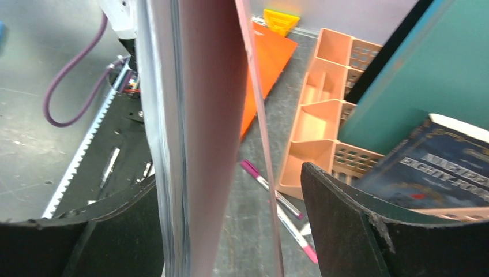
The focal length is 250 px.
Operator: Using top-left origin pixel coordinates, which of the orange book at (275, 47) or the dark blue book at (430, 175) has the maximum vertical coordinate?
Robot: the dark blue book
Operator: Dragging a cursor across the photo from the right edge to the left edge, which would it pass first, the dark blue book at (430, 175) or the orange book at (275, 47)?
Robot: the dark blue book
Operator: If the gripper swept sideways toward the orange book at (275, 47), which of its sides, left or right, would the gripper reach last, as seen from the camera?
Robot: right
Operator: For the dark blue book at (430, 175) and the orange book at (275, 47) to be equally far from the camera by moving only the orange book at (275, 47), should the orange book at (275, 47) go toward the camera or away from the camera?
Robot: toward the camera
